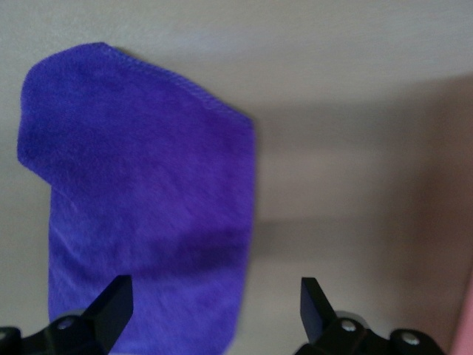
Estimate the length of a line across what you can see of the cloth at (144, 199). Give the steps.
Real size ≈ 13.4 cm
Opposite edges: (51, 196), (253, 203)
Size in the image = √((253 - 51)² + (203 - 196)²) = 202 px
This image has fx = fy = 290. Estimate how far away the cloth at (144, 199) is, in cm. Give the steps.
Depth = focal length × real size / size in the image = 290 × 13.4 / 202 = 19.2 cm
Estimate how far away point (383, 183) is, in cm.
20.4
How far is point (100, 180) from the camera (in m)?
0.183
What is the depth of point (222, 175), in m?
0.193
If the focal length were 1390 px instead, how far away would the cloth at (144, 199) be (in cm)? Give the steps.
Depth = focal length × real size / size in the image = 1390 × 13.4 / 202 = 92.2 cm
